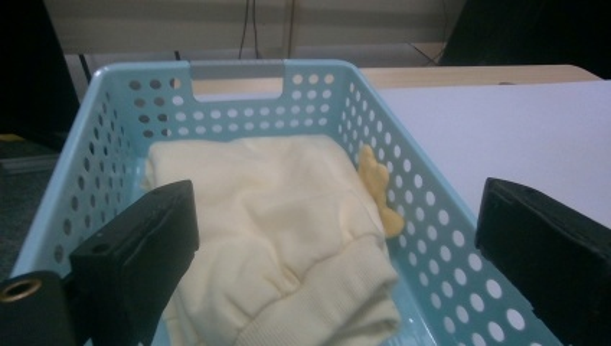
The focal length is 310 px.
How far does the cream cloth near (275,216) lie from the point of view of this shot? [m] About 0.205 m from the camera.
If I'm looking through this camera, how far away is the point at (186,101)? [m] Somewhere near 0.268 m.
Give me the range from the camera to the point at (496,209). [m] It's 0.084 m away.
